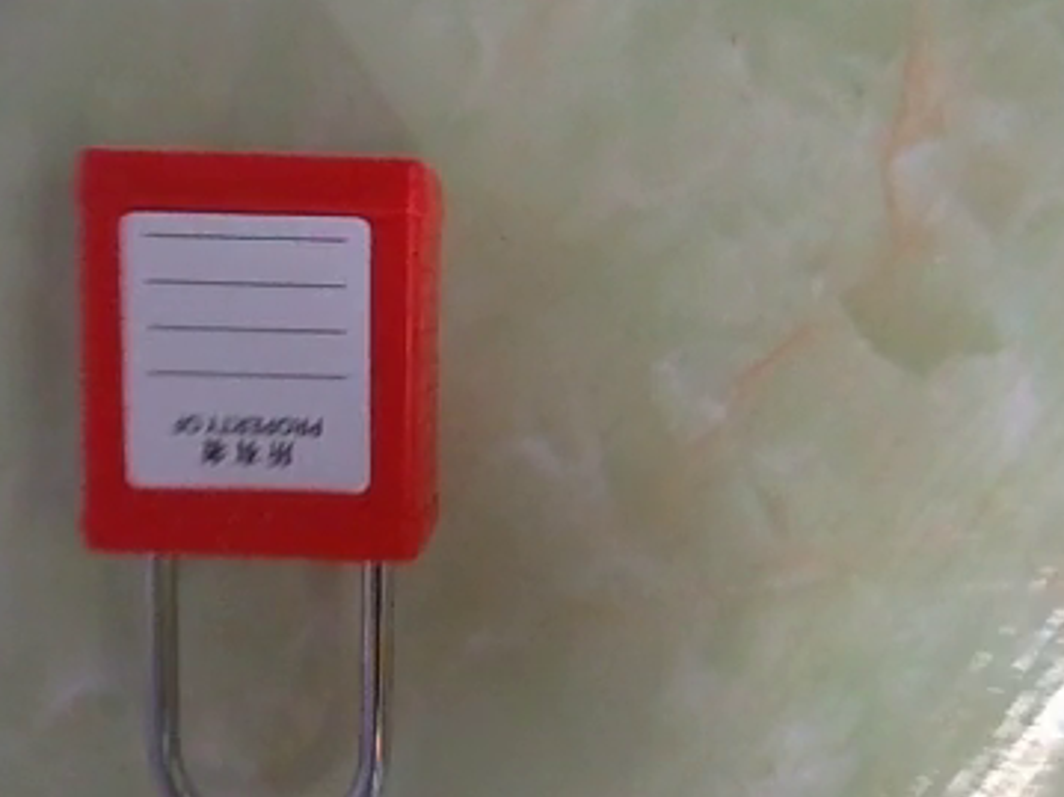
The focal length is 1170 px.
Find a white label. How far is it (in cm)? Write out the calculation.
Pixel: (244, 306)
Opposite edges: (245, 217), (245, 487)
Size in pixels = 487 - 217 = 270 px
Actual size ≈ 3.0 cm
Distance from the camera = focal length × actual size / size in pixels = 1170 × 3.0 / 270 = 13.0 cm
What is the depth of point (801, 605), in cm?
15.3
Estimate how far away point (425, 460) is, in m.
0.138
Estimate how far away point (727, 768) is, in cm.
15.6
